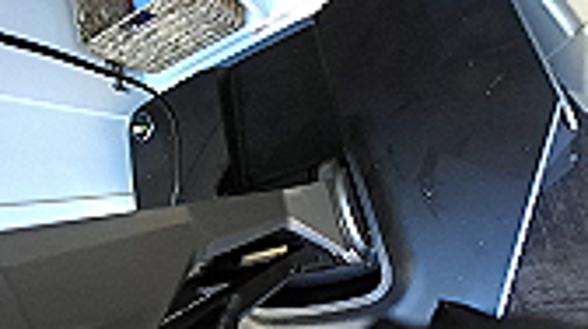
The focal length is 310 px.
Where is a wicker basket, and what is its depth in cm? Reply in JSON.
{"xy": [155, 36], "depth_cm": 65.9}
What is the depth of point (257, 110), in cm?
52.4
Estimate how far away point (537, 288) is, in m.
0.566
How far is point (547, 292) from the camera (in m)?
0.559
